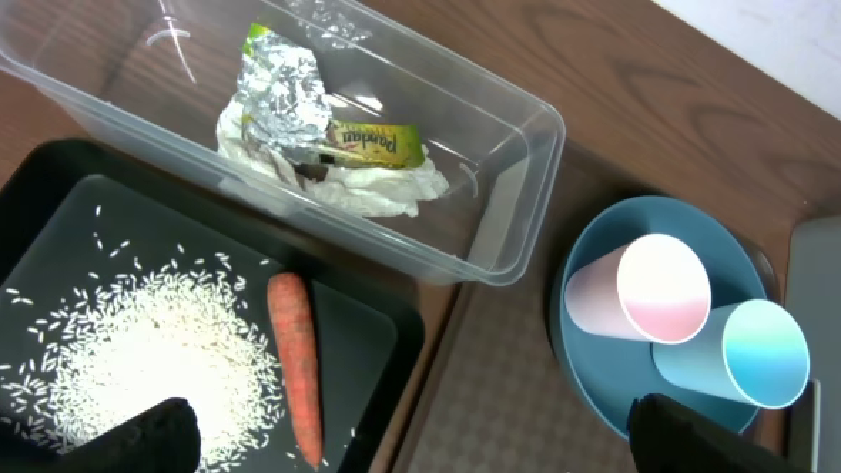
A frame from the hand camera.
Distance from the fingertips to the light blue plastic cup: 37.4 cm.
Comparing the small orange carrot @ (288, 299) with the big round blue plate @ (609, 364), the fingertips are nearer to the small orange carrot.
